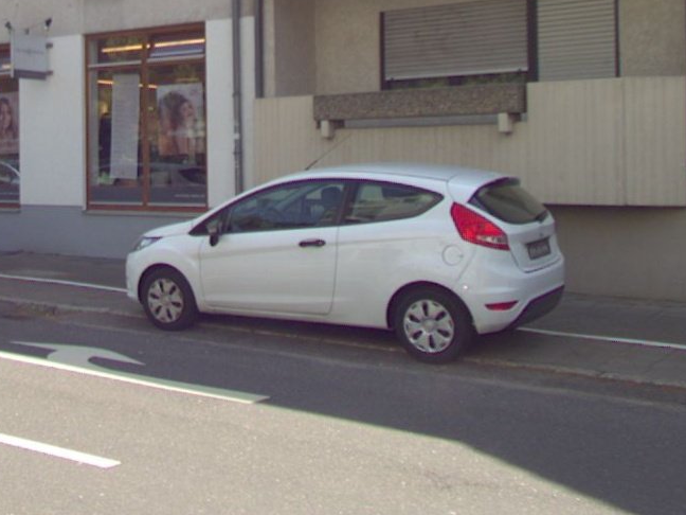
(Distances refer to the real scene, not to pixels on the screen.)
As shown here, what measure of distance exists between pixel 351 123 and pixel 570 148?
2.46 m

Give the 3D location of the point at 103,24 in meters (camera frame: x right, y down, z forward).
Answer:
(-3.43, -3.28, 15.01)

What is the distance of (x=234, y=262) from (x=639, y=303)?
464 centimetres

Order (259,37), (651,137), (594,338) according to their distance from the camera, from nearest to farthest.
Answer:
(594,338) < (651,137) < (259,37)

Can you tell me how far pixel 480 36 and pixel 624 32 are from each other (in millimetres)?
1673

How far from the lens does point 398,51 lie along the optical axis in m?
14.2

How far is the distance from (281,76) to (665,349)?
624 cm

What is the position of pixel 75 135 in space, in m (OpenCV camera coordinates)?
(-3.92, -1.72, 15.36)

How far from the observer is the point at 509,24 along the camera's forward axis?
44.0 ft

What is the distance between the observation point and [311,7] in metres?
14.6

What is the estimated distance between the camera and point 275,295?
9077 millimetres

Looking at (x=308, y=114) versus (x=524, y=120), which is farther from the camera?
(x=308, y=114)

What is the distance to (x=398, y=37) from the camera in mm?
14111

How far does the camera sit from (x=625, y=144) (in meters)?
11.5

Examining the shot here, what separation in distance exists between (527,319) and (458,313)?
0.48 metres

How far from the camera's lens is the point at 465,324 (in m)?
8.38

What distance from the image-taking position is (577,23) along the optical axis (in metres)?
13.0

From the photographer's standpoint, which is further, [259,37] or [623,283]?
[259,37]

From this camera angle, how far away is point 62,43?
50.5 feet

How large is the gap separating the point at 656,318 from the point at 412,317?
11.4 feet

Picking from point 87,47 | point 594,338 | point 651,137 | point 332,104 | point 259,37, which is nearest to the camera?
point 594,338

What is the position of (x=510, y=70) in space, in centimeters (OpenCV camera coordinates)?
(195, -220, 1347)

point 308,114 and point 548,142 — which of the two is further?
point 308,114
